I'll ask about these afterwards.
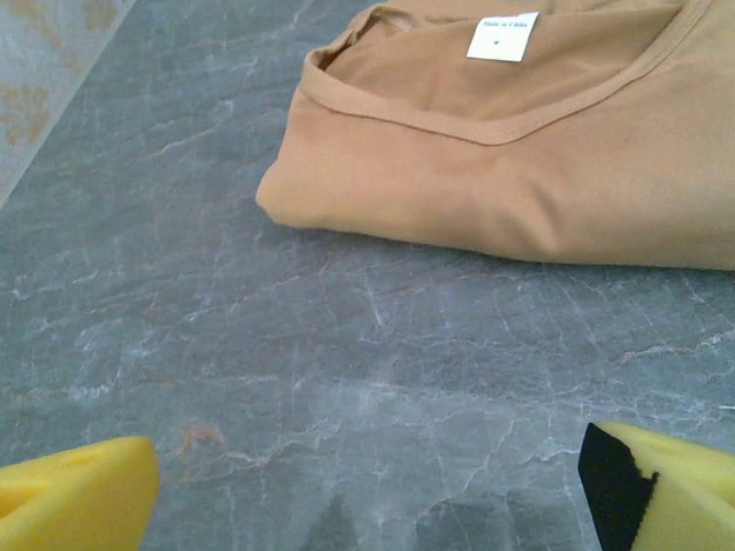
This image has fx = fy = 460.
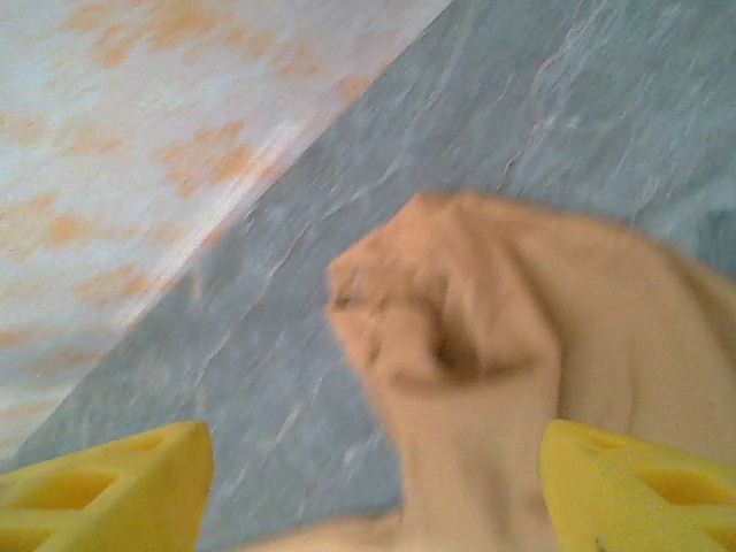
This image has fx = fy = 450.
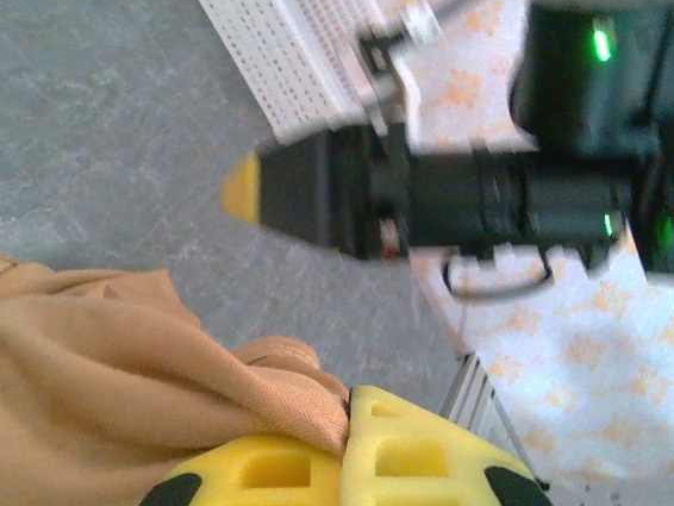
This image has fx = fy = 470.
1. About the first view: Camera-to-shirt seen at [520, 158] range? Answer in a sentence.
It's about 7.4 in away.
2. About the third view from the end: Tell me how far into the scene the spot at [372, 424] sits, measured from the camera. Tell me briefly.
Around 6.9 in.
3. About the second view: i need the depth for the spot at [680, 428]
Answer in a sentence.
Its depth is about 5.4 in.
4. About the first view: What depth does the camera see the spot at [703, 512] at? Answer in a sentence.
It's about 2.5 in away.
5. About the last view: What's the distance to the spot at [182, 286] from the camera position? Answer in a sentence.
It's 14.6 in away.
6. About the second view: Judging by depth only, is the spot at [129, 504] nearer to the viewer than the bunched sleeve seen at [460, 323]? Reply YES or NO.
YES
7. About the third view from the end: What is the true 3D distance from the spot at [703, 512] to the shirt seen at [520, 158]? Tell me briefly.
Around 5.9 in.
